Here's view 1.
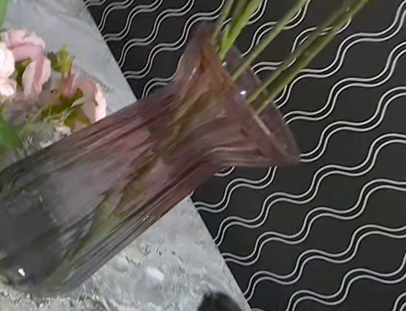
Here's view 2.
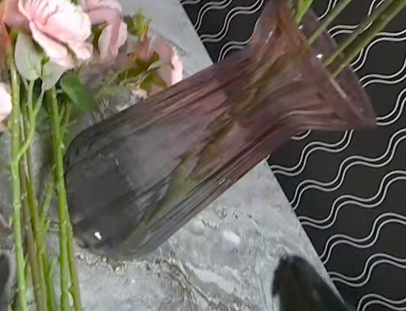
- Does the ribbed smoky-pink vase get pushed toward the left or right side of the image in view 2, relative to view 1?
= right
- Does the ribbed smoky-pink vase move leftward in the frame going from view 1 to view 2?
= no
